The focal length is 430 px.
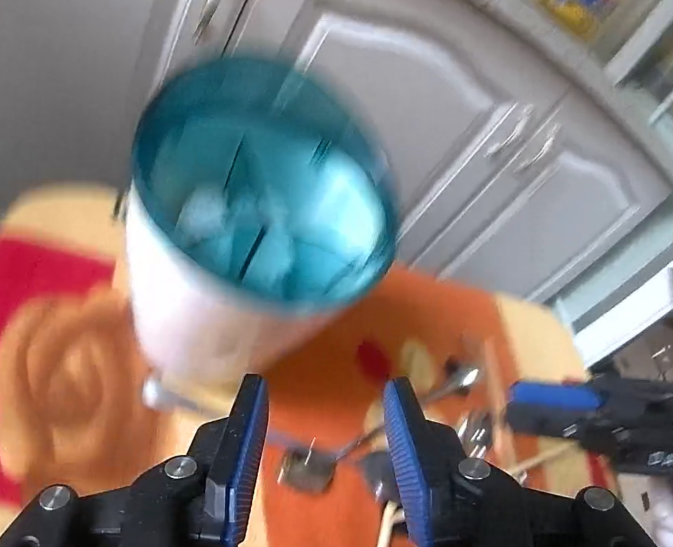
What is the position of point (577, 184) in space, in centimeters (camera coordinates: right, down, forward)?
(44.2, -16.4, 67.9)

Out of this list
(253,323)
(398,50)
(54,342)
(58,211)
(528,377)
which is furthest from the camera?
(398,50)

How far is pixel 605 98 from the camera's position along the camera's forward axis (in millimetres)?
505

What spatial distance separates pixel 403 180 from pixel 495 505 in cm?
61.7

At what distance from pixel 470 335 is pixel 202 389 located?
0.813 feet

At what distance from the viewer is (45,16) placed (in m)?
0.35

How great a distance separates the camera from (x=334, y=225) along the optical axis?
211mm

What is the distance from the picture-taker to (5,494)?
0.447 feet

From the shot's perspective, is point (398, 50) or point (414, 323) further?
point (398, 50)

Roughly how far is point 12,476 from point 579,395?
32.2 centimetres

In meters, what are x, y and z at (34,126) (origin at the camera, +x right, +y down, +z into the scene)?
(-0.425, -0.215, 0.468)

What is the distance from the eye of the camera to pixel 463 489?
0.07m

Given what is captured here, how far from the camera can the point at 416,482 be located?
0.254 feet

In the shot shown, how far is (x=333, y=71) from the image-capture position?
1.607 ft

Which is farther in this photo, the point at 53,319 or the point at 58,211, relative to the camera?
the point at 58,211

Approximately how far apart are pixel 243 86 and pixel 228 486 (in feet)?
0.59

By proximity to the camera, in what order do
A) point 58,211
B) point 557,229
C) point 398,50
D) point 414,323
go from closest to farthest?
point 58,211, point 414,323, point 398,50, point 557,229

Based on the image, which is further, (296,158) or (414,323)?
(414,323)

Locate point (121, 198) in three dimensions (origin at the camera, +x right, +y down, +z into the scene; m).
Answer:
(-0.155, -0.056, 0.277)

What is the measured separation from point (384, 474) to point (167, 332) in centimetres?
15.6

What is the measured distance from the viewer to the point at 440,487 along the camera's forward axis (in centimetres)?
7.3

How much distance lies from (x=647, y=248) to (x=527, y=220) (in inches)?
14.86

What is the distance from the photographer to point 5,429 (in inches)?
6.09
